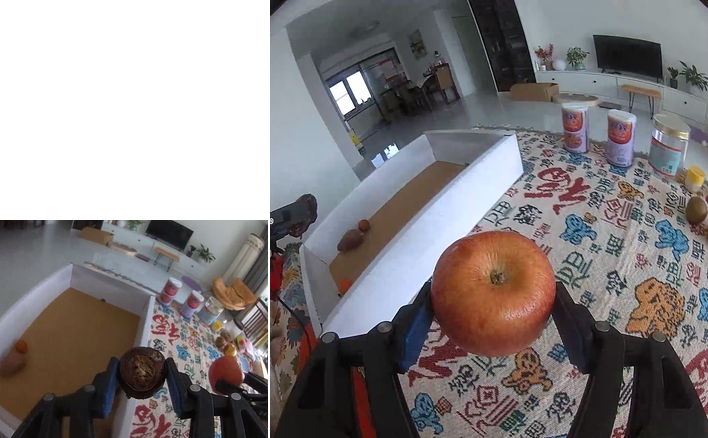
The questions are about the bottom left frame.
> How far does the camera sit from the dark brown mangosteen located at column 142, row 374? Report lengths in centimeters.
around 10.0 centimeters
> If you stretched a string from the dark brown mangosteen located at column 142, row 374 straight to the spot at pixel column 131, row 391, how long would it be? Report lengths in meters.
around 0.016 meters
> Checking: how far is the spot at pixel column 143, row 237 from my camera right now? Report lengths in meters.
around 2.368 meters
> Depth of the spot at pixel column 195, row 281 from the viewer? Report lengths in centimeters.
around 272.3 centimeters
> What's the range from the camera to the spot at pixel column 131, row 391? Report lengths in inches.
around 3.9 inches
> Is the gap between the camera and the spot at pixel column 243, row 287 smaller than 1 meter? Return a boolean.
false
